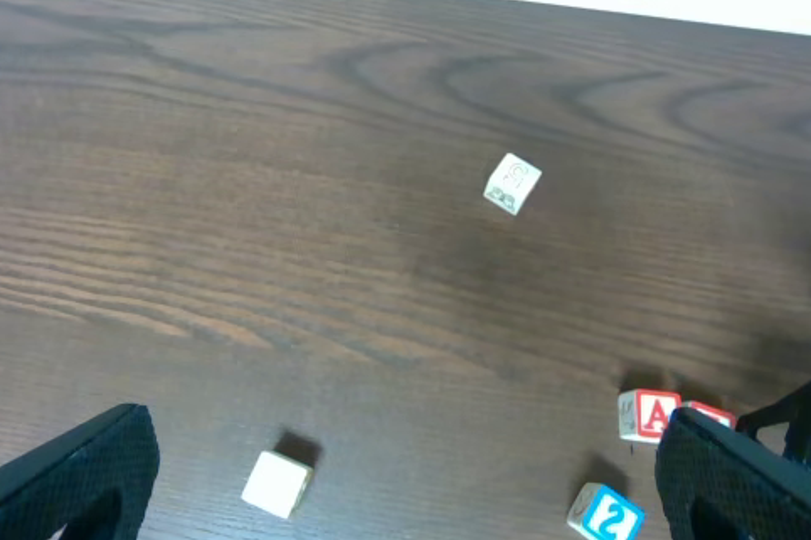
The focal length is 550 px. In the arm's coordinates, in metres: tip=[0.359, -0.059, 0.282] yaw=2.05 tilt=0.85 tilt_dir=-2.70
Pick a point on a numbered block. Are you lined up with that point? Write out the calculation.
Numbered block: at (606, 517)
Spot straight below the gripper: (381, 460)
Offset right in the image: about 0.135 m
Offset up in the image: about -0.032 m
Image right, in the arm's axes = (cos(yaw), sin(yaw)) = (cos(2.05), sin(2.05)) = (-0.461, 0.887)
Image up, in the arm's axes = (-sin(yaw), cos(yaw)) = (-0.887, -0.461)
Move = offset right * image right + offset up * image up = 0.135 * (-0.461, 0.887) + (-0.032) * (-0.887, -0.461) = (-0.034, 0.134) m
Goal = tip + move = (0.359, -0.059) + (-0.034, 0.134) = (0.325, 0.075) m
Length of the move = sqrt((-0.034)^2 + 0.134^2) = 0.138 m
Lined up (within 0.02 m)? 0.138 >= 0.02, so no
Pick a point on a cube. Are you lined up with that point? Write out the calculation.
Cube: at (646, 406)
Spot straight below the gripper: (381, 460)
Offset right in the image: about 0.169 m
Offset up in the image: about 0.032 m
Image right, in the arm's axes = (cos(yaw), sin(yaw)) = (cos(2.05), sin(2.05)) = (-0.461, 0.887)
Image up, in the arm's axes = (-sin(yaw), cos(yaw)) = (-0.887, -0.461)
Move = offset right * image right + offset up * image up = 0.169 * (-0.461, 0.887) + 0.032 * (-0.887, -0.461) = (-0.106, 0.135) m
Goal = tip + move = (0.359, -0.059) + (-0.106, 0.135) = (0.253, 0.076) m
Length of the move = sqrt((-0.106)^2 + 0.135^2) = 0.172 m
Lined up (within 0.02 m)? 0.172 >= 0.02, so no
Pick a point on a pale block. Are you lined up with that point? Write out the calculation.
Pale block: at (512, 180)
Spot straight below the gripper: (381, 460)
Offset right in the image: about 0.093 m
Offset up in the image: about 0.195 m
Image right, in the arm's axes = (cos(yaw), sin(yaw)) = (cos(2.05), sin(2.05)) = (-0.461, 0.887)
Image up, in the arm's axes = (-sin(yaw), cos(yaw)) = (-0.887, -0.461)
Move = offset right * image right + offset up * image up = 0.093 * (-0.461, 0.887) + 0.195 * (-0.887, -0.461) = (-0.216, -0.007) m
Goal = tip + move = (0.359, -0.059) + (-0.216, -0.007) = (0.143, -0.066) m
Length of the move = sqrt((-0.216)^2 + (-0.007)^2) = 0.216 m
Lined up (within 0.02 m)? 0.216 >= 0.02, so no
